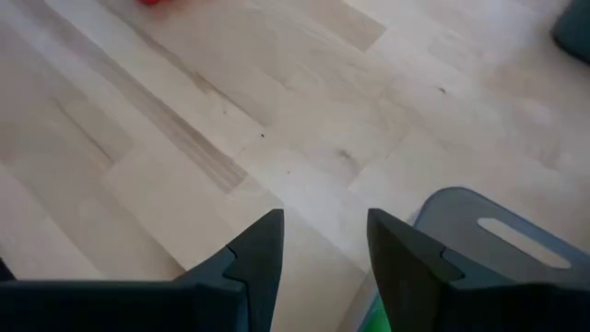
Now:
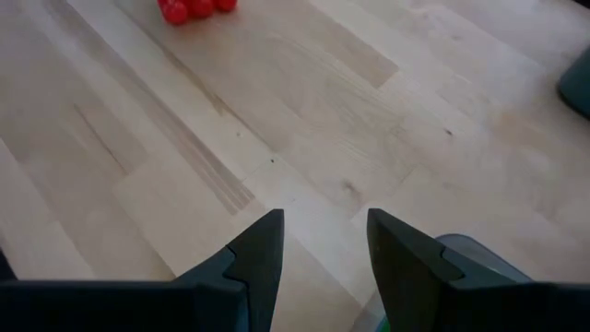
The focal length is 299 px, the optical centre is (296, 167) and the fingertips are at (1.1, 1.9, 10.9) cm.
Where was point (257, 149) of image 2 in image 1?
[246, 125]
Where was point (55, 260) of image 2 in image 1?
[53, 258]
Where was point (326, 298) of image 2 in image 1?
[327, 266]
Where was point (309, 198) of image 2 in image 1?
[303, 170]
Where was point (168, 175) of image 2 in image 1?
[157, 161]
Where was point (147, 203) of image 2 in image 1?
[139, 191]
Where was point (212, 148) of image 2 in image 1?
[199, 128]
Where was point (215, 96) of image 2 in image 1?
[196, 75]
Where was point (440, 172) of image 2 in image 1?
[435, 131]
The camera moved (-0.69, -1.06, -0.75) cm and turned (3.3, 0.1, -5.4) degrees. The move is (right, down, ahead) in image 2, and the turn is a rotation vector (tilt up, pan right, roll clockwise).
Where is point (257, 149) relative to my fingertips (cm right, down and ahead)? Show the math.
In image 1: (246, 125)
Lens distortion: small
Without the rotation = (246, 125) rotated by (-3.3, -0.1, 5.4) degrees = (249, 138)
Disparity in y = 138 - 149 = -11 px
Pixels from centre = 138 - 167 = -29 px
Depth = (focal length * move down - pixels from centre * move ahead) / disparity = (299 * (-1.06) - (-29) * (-0.75)) / (-11) = (-316.94 - 21.75) / (-11) = -338.69 / (-11) = 30.8 cm
Right of the camera = (x - centre x) * depth / focal length = (257 - 296) * 30.8 / 299 = -4.0 cm
Down from the camera = (y - centre y) * depth / focal length = (149 - 167) * 30.8 / 299 = -1.9 cm
Offset = (right, down, depth) - fingertips = (-4.0, -1.9, 30.8) - (1.1, 1.9, 10.9) = (-5.1, -3.8, 19.9) cm
Between the fingers? no
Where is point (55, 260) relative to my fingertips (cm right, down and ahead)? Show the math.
In image 1: (53, 258)
Lens distortion: small
Without the rotation = (53, 258) rotated by (-3.3, -0.1, 5.4) degrees = (39, 253)
Disparity in x = 39 - 55 = -16 px
Pixels from centre = 39 - 296 = -257 px
Depth = (focal length * move right - pixels from centre * move ahead) / disparity = (299 * (-0.69) - (-257) * (-0.75)) / (-16) = (-206.31 - 192.75) / (-16) = -399.06 / (-16) = 24.9 cm
Right of the camera: about -20.3 cm
Down from the camera: about 7.9 cm
Offset = (right, down, depth) - fingertips = (-20.3, 7.9, 24.9) - (1.1, 1.9, 10.9) = (-21.4, 6.0, 14.0) cm
Between the fingers? no
